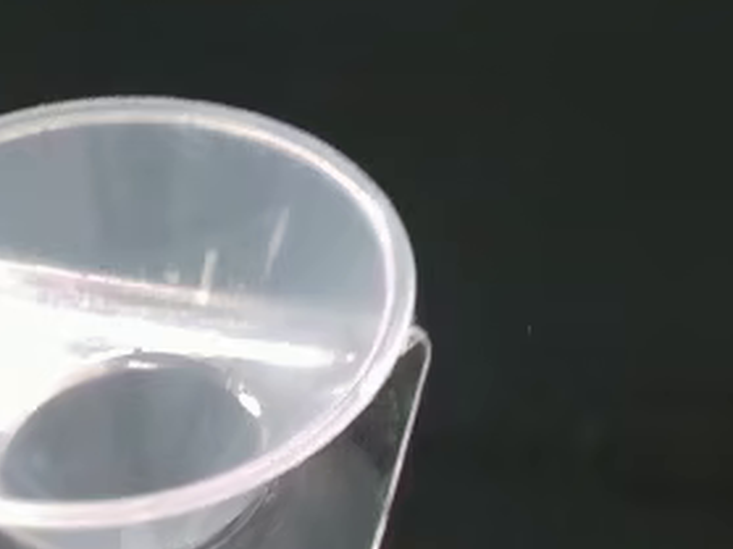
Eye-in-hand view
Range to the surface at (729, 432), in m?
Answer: 0.494 m.
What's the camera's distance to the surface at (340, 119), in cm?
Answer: 61.0 cm.
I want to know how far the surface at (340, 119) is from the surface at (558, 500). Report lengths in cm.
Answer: 19.4 cm.
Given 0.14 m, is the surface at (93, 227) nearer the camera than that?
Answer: No.
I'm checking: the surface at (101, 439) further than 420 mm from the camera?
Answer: No.
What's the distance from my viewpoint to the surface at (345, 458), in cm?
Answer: 26.3 cm.
